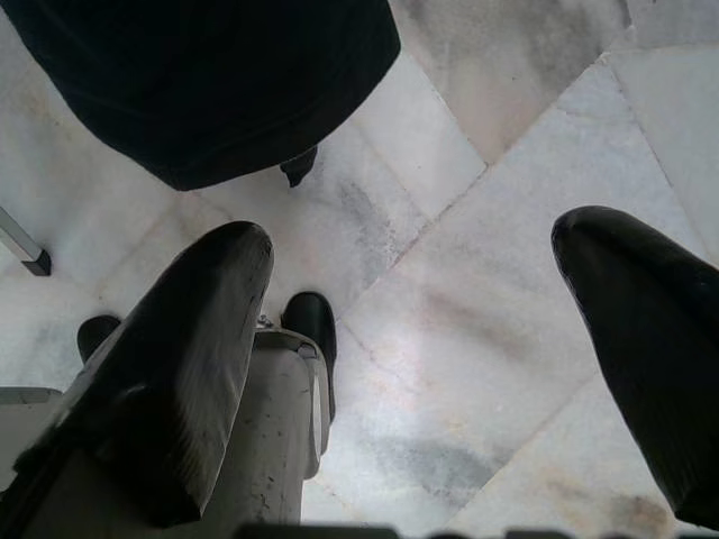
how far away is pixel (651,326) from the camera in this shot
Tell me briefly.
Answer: Roughly 7.2cm.
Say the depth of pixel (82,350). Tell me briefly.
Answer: Close to 60.1cm.
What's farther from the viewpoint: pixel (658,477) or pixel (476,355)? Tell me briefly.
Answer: I'd go with pixel (476,355).
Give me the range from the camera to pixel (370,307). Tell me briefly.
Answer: It's 62.9cm away.
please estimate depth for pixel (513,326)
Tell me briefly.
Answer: Depth: 63.6cm.
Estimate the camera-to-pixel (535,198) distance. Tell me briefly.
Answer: Close to 63.4cm.
